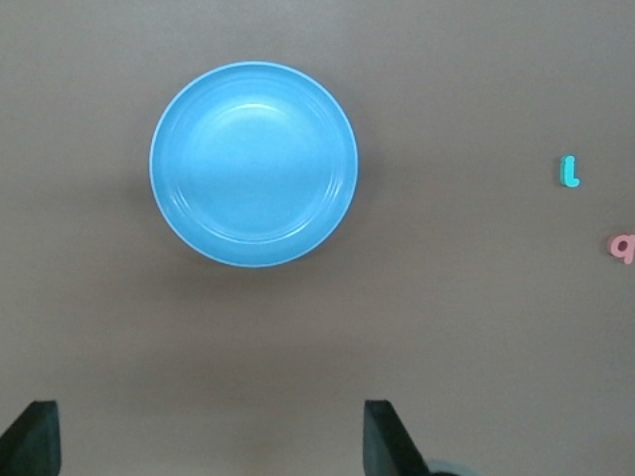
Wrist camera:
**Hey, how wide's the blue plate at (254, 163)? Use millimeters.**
Roughly 199 millimeters.

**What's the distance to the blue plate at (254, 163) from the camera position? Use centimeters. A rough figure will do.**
Roughly 51 centimeters.

